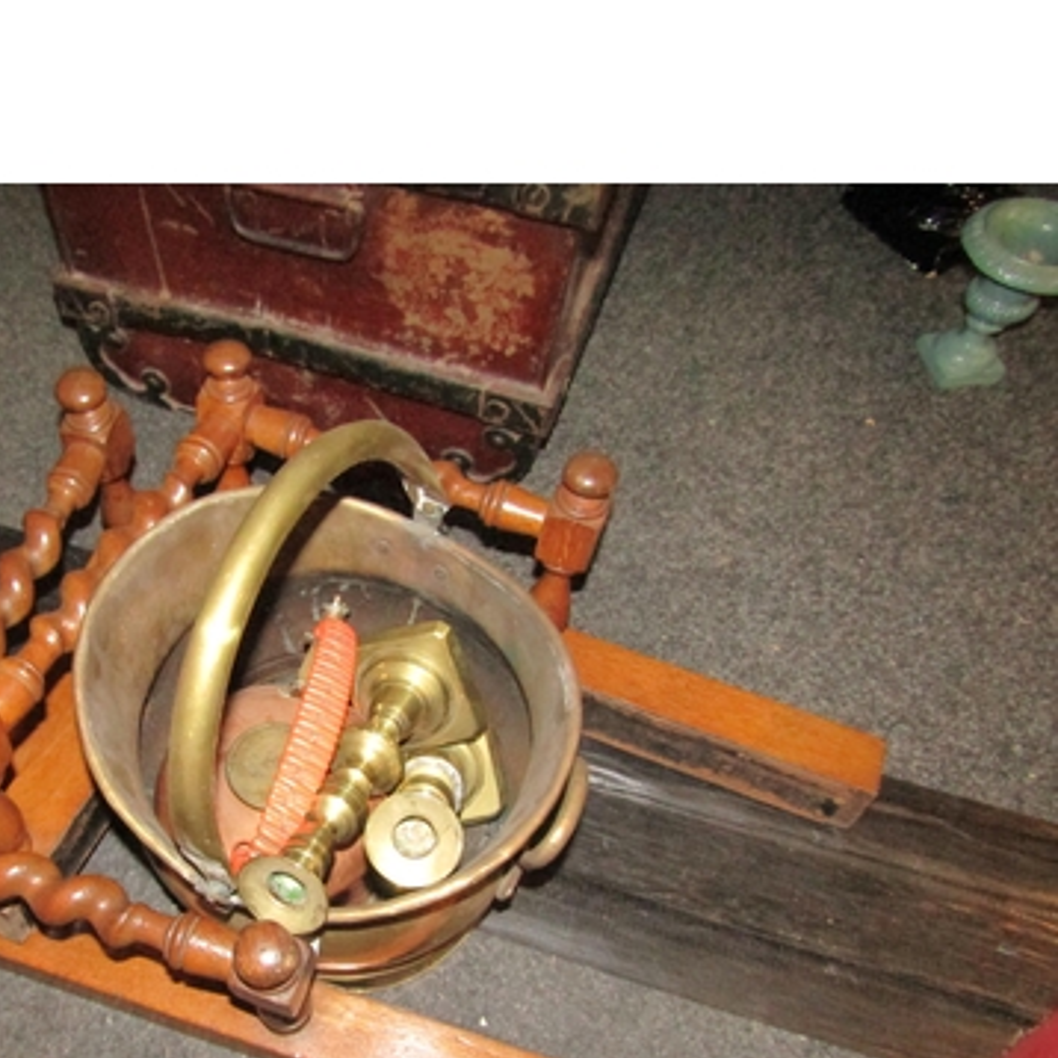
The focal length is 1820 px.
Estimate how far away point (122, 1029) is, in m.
1.256
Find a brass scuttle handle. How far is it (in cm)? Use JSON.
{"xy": [237, 610], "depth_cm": 84.3}
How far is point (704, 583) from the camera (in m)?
1.459
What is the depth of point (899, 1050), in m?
1.236
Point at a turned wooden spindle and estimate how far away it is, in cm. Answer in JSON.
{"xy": [63, 896], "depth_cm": 101.5}
